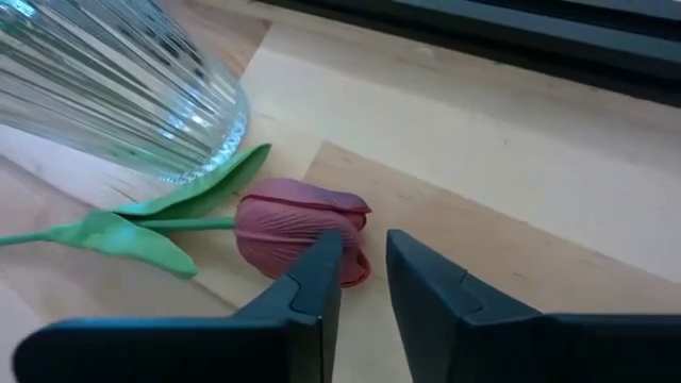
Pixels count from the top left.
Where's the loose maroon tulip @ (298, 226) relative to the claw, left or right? Left for the loose maroon tulip @ (298, 226).
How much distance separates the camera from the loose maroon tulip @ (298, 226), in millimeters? 114 millimetres or so.
